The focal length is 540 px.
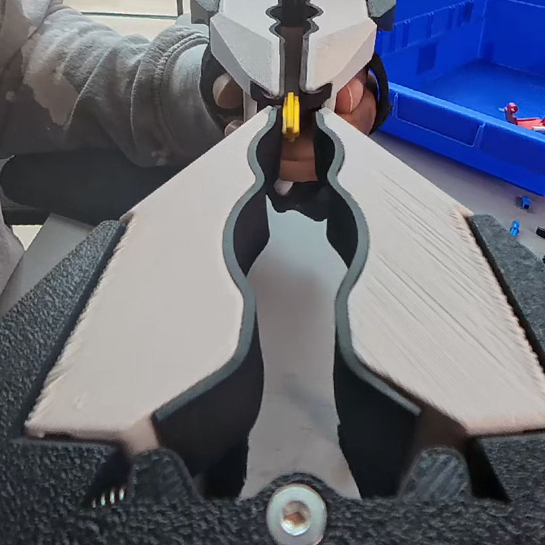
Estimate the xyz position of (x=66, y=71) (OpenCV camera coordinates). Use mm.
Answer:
(-146, -148, 374)

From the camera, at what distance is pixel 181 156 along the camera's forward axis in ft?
1.258

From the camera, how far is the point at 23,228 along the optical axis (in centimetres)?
38.0

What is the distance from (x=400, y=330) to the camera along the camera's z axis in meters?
0.077

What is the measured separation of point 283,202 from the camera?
292 millimetres

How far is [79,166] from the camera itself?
382mm

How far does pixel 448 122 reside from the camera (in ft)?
1.333

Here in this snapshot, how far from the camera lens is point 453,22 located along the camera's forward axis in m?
0.551

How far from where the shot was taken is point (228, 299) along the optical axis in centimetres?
8.2

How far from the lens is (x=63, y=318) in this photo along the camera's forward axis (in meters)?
0.081
